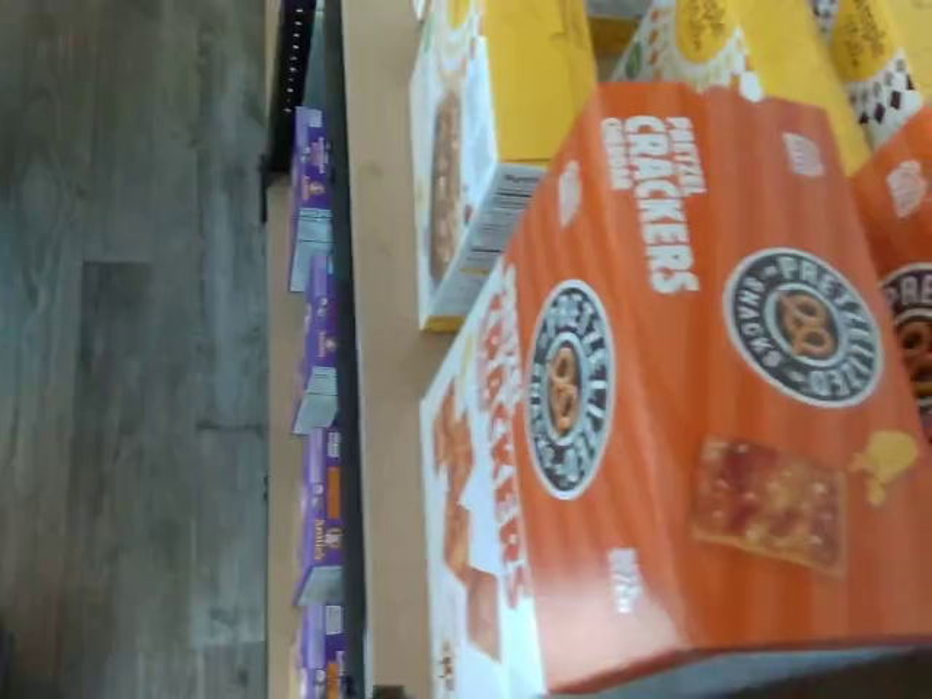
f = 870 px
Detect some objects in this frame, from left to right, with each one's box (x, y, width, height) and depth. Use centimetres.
- purple box: [288, 108, 44, 183], 97.6 cm
- purple box: [293, 256, 45, 178], 99.3 cm
- purple box: [296, 428, 48, 178], 81.9 cm
- purple box: [297, 604, 48, 95], 77.9 cm
- yellow cracker box: [409, 0, 187, 332], 32.4 cm
- orange cracker box: [421, 83, 511, 616], 18.6 cm
- yellow cracker box: [612, 0, 257, 175], 37.6 cm
- yellow cracker box: [810, 0, 122, 147], 41.4 cm

